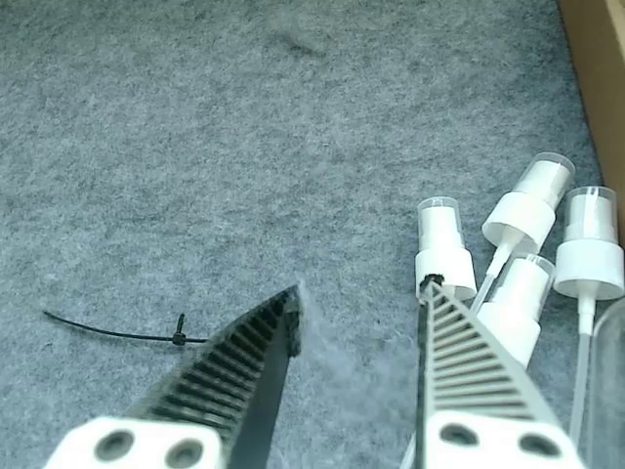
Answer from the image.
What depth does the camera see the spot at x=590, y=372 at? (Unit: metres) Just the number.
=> 0.164
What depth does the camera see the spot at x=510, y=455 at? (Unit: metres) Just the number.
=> 0.068
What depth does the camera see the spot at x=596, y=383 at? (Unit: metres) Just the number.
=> 0.162
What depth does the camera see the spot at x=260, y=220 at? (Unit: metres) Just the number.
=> 0.212
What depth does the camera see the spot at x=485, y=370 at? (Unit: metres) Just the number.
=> 0.090
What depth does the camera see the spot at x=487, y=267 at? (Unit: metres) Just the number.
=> 0.185
